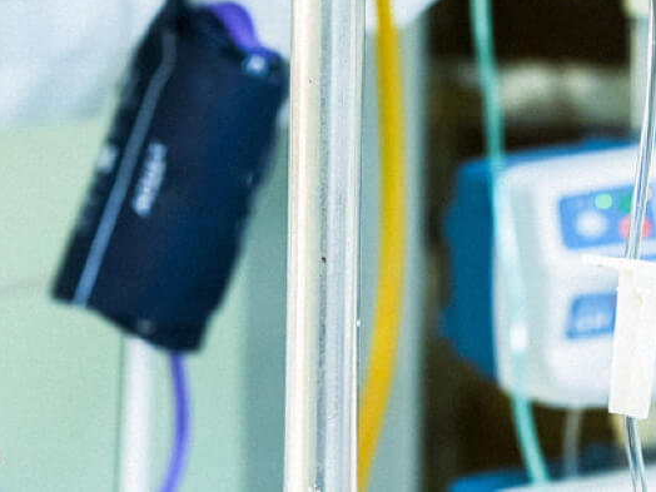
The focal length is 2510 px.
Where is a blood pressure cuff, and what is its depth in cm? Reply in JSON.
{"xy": [178, 175], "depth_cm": 103.7}
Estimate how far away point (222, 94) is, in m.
1.038
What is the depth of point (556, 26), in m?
1.660
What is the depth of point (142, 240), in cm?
103.4
